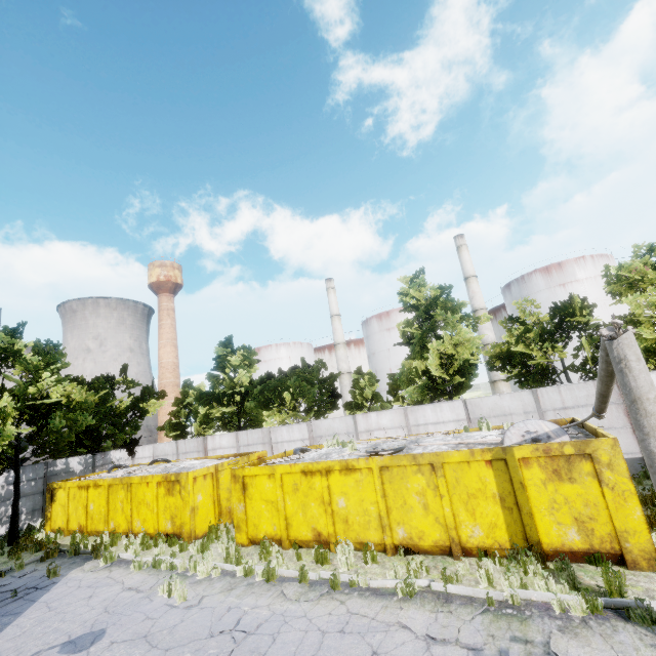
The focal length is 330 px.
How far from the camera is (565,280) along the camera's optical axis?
39188 mm

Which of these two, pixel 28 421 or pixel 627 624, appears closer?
pixel 627 624

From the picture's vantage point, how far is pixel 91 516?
16156mm

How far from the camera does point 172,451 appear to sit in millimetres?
24391

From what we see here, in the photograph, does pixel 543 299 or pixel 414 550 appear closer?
pixel 414 550

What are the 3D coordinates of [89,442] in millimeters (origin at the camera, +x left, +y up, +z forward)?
(17506, -8395, 24094)

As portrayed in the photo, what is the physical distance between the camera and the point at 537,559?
7496 millimetres

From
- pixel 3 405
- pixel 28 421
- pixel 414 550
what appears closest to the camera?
pixel 414 550

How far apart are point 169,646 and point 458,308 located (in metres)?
17.4

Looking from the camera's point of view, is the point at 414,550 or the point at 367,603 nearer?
the point at 367,603

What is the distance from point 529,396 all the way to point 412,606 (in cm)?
1062

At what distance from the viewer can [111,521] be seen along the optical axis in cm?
1538

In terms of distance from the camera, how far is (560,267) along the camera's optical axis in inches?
1561

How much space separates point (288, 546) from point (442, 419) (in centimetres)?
900

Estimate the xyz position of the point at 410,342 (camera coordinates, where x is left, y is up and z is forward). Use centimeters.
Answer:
(-477, -86, 1895)

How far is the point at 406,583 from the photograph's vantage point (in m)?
7.29

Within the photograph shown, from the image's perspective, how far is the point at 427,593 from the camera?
7086mm

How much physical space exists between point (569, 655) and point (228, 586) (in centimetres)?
778

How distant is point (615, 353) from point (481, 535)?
5.68 m

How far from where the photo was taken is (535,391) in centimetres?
1413

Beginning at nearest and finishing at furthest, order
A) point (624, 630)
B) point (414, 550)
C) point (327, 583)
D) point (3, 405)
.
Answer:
point (624, 630)
point (327, 583)
point (414, 550)
point (3, 405)

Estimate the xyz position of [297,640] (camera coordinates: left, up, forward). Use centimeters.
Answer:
(59, -607, 638)

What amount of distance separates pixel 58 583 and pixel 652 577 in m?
16.5
